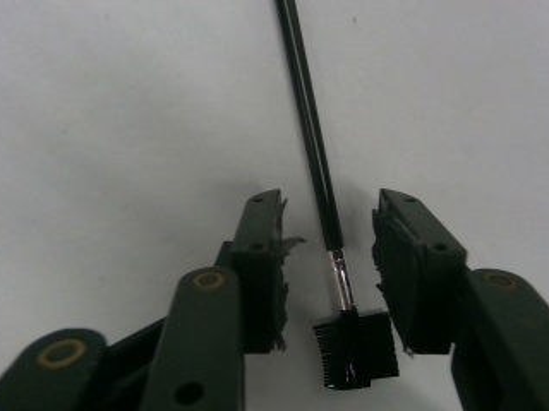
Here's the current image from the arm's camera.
(1) At which pixel can you see the unheld brow comb brush, and how far away, in inches?
Solution: <337, 257>, 4.7 inches
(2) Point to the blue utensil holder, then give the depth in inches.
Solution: I can't find the blue utensil holder in this picture.
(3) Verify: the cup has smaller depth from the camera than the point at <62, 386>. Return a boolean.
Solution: I can't spot any cup.
